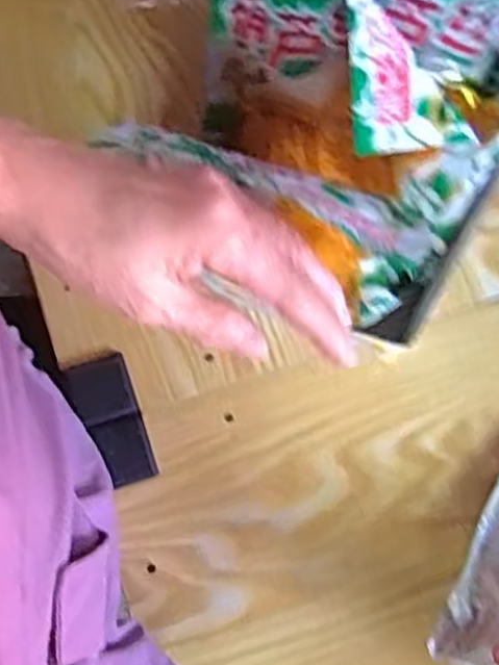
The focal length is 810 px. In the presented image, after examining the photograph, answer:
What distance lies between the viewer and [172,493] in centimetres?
51.0

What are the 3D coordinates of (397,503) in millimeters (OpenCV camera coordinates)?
(92, 107, 514)

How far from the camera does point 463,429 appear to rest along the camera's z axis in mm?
525

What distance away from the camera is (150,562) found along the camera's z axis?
0.502 meters

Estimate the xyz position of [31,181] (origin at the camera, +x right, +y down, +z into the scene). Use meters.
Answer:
(-0.084, -0.058, 0.303)

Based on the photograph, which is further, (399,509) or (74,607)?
(399,509)

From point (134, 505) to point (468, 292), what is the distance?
259 mm

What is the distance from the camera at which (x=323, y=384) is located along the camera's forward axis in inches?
20.80

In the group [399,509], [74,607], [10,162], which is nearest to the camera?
[10,162]

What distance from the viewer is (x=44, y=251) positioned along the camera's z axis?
0.310 m

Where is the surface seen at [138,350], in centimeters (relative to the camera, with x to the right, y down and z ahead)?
(-7.4, 1.1, 52.6)

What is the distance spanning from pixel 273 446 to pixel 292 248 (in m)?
0.208

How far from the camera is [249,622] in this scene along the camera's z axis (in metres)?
0.496

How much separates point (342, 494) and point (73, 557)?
0.209 m

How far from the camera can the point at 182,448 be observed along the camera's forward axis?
51.8 centimetres

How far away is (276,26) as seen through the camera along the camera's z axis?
16.17 inches

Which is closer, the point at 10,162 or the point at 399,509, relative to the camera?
the point at 10,162

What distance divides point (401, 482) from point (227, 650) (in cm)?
15.0

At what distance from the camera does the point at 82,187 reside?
1.007 feet

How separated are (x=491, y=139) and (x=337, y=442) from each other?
0.210m

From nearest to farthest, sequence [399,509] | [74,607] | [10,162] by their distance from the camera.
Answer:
[10,162], [74,607], [399,509]

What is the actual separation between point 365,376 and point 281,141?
0.572ft
